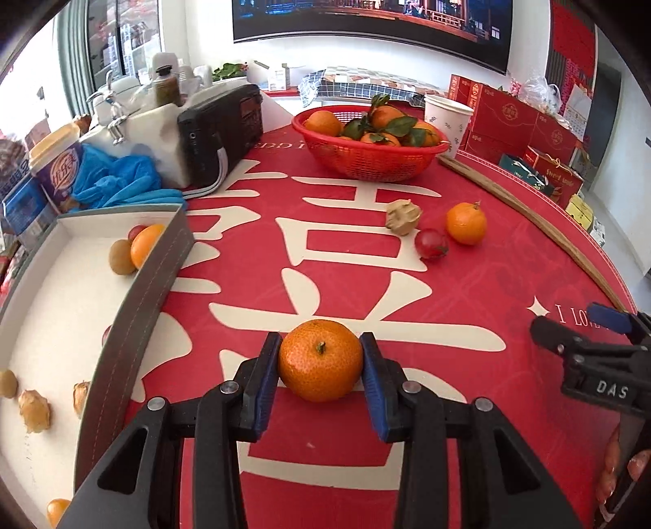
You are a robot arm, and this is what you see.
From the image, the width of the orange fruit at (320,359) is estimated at 3.5 cm.
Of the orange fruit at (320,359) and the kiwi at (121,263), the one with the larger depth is the kiwi.
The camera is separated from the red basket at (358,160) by 20.2 cm.
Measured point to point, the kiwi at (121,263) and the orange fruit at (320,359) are 15.8 cm apart.
